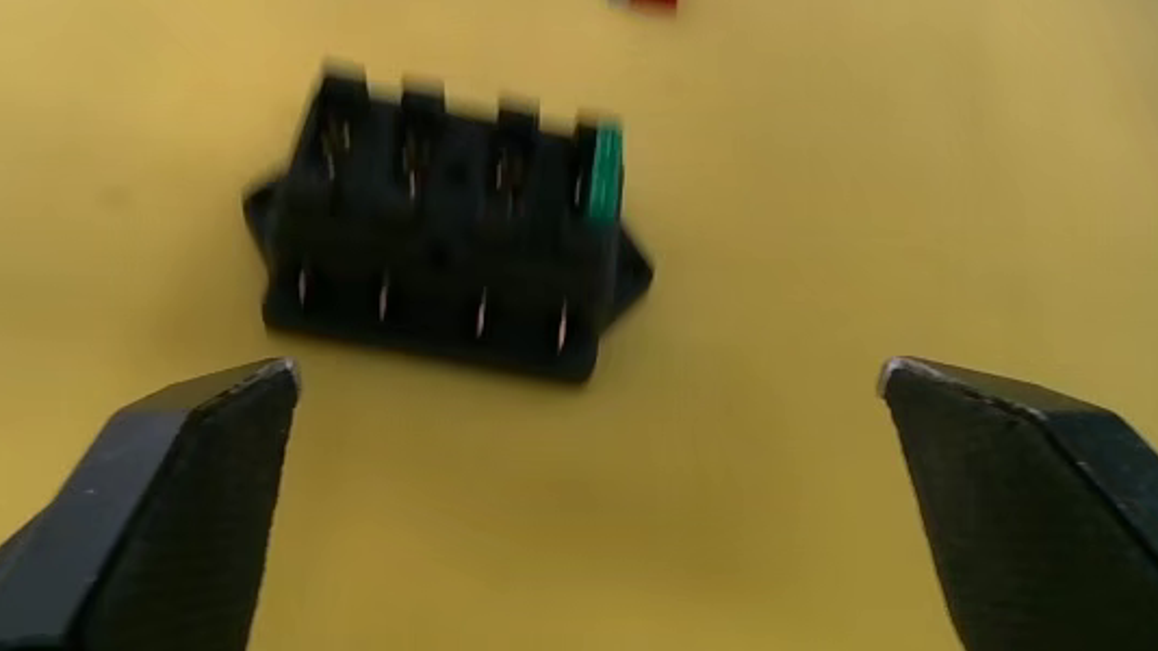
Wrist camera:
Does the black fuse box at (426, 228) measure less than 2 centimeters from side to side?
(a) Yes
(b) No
b
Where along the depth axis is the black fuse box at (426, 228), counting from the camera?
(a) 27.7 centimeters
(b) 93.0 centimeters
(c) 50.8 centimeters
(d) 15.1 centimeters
d
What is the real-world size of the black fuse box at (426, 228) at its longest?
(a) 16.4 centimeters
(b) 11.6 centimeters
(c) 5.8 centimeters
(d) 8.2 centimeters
d
